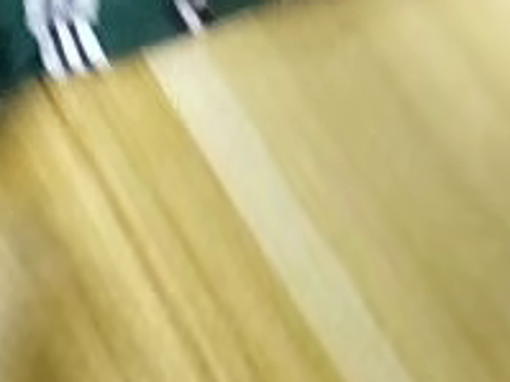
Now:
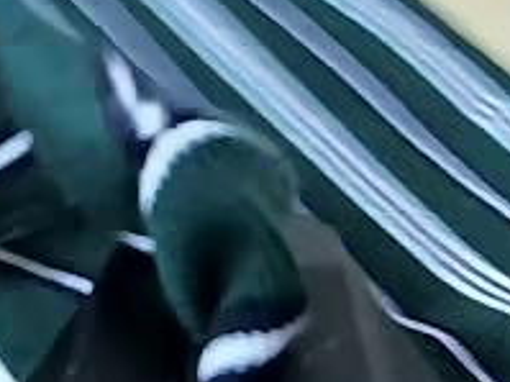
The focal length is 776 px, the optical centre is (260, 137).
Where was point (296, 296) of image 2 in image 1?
on the gripper
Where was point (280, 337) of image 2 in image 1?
moved
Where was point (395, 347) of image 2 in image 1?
on the gripper
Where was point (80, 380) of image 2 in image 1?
on the gripper
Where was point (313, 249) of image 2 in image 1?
on the gripper
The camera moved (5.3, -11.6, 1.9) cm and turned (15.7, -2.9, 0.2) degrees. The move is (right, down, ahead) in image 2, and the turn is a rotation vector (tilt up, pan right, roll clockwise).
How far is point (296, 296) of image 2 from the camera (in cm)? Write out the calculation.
Match in image 1: it moves with the camera, so can't triangulate
Depth ≈ 6.8 cm
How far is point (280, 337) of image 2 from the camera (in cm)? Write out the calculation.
Match in image 1: it moved, so can't triangulate
Depth ≈ 6.6 cm
